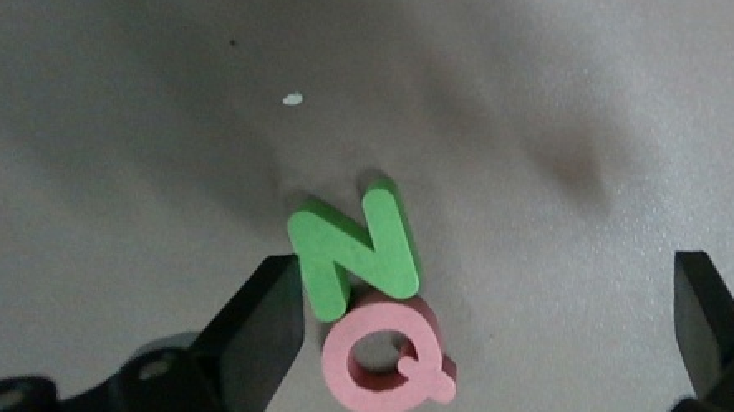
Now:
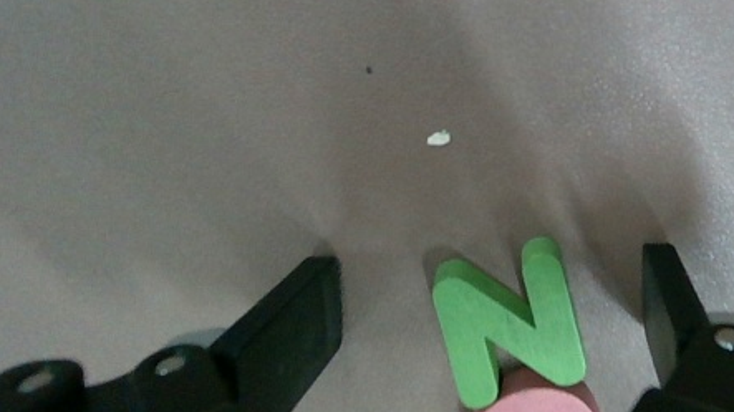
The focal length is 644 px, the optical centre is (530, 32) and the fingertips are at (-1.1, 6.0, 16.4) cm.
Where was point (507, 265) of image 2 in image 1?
[352, 201]
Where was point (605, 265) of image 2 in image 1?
[436, 199]
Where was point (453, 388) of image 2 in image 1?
[312, 309]
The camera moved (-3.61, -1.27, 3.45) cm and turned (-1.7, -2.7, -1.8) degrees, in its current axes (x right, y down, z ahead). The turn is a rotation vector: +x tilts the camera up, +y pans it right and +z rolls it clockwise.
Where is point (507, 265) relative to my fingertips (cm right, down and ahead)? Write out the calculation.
In image 1: (352, 201)
Lens distortion: small
Corrected for the turn = (352, 201) rotated by (1.7, 2.7, 1.8) degrees = (381, 174)
Shift in x = 381 - 507 = -126 px
Pixels from centre = 381 - 530 = -149 px
Depth = (focal length × move right - pixels from centre × move ahead) / shift = (644 × (-3.61) - (-149) × 3.45) / (-126) = (-2324.84 - (-514.05)) / (-126) = -1810.79 / (-126) = 14.4 cm
Right of the camera = (x - centre x) × depth / focal length = (507 - 530) × 14.4 / 644 = -0.5 cm
Down from the camera = (y - centre y) × depth / focal length = (265 - 32) × 14.4 / 644 = 5.2 cm
Offset = (right, down, depth) - fingertips = (-0.5, 5.2, 14.4) - (-1.1, 6.0, 16.4) = (0.6, -0.8, -2.0) cm
If I closed now, would that point be between the fingertips? yes
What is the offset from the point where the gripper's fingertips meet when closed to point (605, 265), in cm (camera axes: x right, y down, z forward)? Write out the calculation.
In image 1: (436, 199)
Lens distortion: small
Corrected for the turn = (436, 199) rotated by (1.7, 2.7, 1.8) degrees = (463, 175)
Shift in x = 463 - 605 = -142 px
Pixels from centre = 463 - 530 = -67 px
Depth = (focal length × move right - pixels from centre × move ahead) / shift = (644 × (-3.61) - (-67) × 3.45) / (-142) = (-2324.84 - (-231.15)) / (-142) = -2093.69 / (-142) = 14.7 cm
Right of the camera = (x - centre x) × depth / focal length = (605 - 530) × 14.7 / 644 = 1.7 cm
Down from the camera = (y - centre y) × depth / focal length = (265 - 32) × 14.7 / 644 = 5.3 cm
Offset = (right, down, depth) - fingertips = (1.7, 5.3, 14.7) - (-1.1, 6.0, 16.4) = (2.8, -0.7, -1.7) cm
If I closed now, would that point be between the fingertips? maybe
